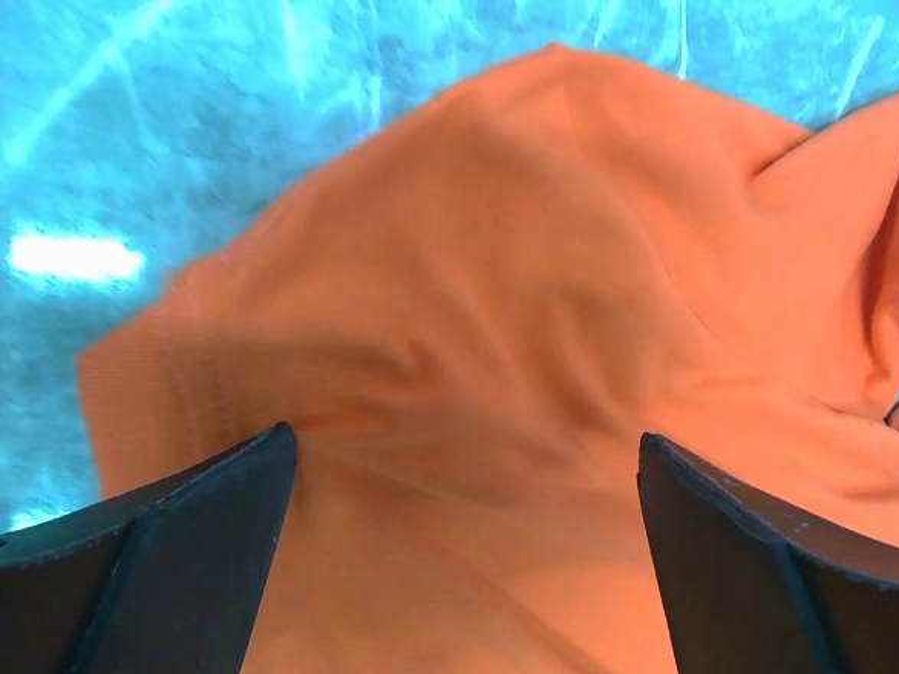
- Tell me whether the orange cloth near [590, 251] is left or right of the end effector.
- right
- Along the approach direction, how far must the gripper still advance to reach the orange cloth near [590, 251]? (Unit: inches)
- 2.3 in
